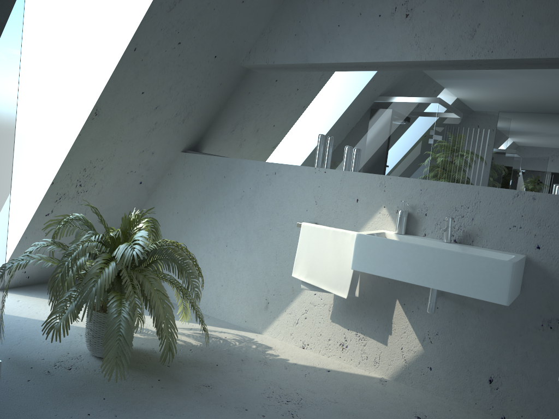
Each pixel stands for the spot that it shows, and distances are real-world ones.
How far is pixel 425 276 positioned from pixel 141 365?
1.63m

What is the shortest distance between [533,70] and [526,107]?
20 cm

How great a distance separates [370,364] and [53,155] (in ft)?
8.16

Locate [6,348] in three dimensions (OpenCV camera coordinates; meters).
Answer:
(-1.54, 0.79, 2.73)

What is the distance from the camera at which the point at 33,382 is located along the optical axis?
2.39 metres

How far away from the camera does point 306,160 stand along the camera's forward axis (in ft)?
11.1

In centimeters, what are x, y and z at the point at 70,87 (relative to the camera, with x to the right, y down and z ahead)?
(-137, -80, 316)

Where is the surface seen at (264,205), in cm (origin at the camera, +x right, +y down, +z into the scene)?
(-11, -3, 345)

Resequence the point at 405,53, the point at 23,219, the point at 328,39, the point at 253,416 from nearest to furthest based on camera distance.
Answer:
1. the point at 253,416
2. the point at 405,53
3. the point at 328,39
4. the point at 23,219

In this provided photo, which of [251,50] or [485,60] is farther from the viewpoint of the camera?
[251,50]

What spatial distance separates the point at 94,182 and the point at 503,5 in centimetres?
286

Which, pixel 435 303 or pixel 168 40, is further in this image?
pixel 168 40

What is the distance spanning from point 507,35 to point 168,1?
1.89 m

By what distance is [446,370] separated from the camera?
2758 millimetres

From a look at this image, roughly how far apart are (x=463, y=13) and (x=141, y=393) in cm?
266

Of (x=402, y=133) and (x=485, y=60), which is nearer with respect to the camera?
(x=485, y=60)

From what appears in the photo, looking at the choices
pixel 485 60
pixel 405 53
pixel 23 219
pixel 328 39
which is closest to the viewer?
pixel 485 60

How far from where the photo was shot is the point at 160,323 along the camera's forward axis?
2.52 meters

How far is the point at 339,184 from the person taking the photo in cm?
312

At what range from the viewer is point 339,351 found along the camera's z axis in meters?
3.13

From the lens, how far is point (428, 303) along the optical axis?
104 inches

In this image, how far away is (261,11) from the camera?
3.30 m

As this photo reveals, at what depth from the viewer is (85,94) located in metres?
3.07
